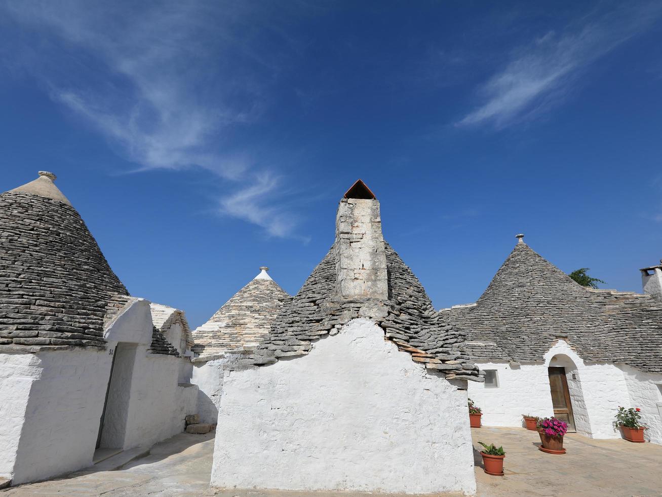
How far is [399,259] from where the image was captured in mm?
9206

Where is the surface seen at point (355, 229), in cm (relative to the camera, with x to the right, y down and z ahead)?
(54, -40, 712)

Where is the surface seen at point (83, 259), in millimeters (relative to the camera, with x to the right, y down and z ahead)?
(-6545, 312, 8748)

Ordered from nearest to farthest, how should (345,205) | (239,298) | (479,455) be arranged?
(345,205), (479,455), (239,298)

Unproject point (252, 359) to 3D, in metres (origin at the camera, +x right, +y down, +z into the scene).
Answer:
(-1.42, 2.01, 5.98)

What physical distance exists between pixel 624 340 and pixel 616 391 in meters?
1.98

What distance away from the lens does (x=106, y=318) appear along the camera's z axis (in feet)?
25.6

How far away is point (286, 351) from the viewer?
5886 mm

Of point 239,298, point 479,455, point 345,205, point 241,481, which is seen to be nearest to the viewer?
point 241,481

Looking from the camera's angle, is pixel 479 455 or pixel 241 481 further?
pixel 479 455

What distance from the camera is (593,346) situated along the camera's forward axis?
41.2ft

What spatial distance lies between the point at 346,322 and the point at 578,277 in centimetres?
3423

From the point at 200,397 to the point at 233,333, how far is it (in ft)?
9.87

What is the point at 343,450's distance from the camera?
554 centimetres

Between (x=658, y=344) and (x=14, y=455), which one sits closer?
(x=14, y=455)

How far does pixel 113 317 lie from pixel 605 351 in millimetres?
16214

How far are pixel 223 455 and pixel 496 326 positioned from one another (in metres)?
13.4

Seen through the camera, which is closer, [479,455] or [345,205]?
[345,205]

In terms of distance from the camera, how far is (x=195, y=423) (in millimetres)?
11535

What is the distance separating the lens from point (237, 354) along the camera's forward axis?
44.8 ft

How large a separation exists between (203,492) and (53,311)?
15.5 feet

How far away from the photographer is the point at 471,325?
52.0 ft

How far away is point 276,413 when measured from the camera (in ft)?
18.5
